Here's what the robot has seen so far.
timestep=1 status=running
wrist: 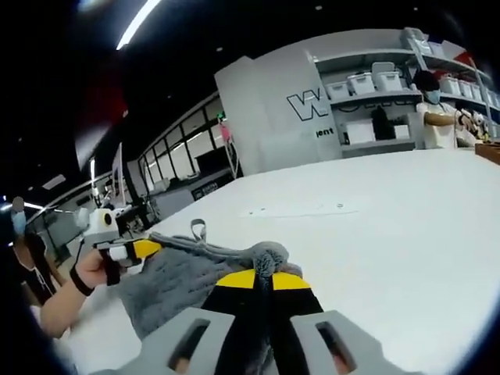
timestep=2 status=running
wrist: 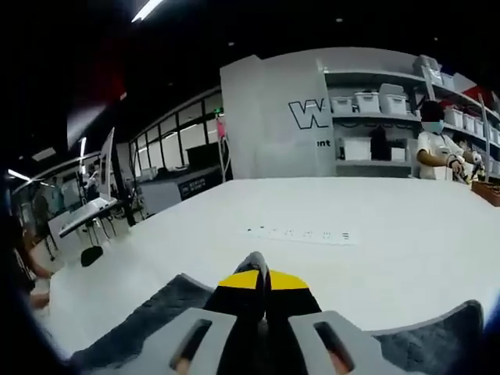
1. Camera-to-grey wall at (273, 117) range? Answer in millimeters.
2375
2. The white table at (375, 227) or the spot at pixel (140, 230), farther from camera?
spot at pixel (140, 230)
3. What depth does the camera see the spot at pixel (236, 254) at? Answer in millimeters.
309
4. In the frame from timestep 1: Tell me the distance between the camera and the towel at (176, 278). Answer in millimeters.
137
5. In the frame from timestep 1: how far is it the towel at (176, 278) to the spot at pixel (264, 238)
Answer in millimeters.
143
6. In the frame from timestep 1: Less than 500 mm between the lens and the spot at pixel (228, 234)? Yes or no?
yes
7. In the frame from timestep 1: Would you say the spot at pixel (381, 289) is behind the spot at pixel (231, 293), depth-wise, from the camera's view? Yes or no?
yes
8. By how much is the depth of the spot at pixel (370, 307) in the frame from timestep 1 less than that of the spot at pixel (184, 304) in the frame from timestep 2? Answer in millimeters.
82
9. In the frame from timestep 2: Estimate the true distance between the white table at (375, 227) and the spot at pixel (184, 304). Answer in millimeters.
405
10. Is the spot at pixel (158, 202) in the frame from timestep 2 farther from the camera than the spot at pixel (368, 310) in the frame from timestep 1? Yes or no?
yes
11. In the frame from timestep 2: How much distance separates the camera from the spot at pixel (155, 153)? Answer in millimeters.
4237
